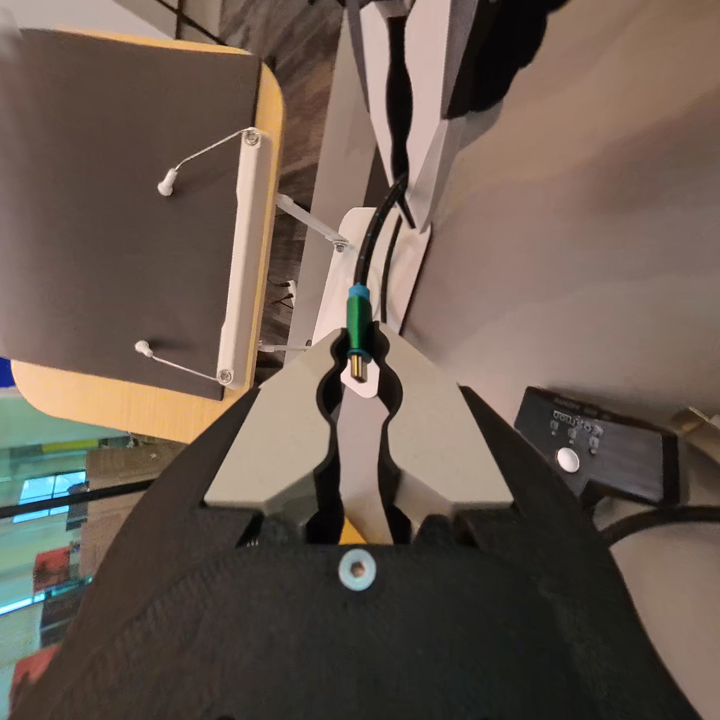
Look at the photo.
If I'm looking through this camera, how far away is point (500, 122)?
267 mm
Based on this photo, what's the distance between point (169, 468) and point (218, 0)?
5707 mm
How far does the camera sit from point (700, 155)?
177 mm
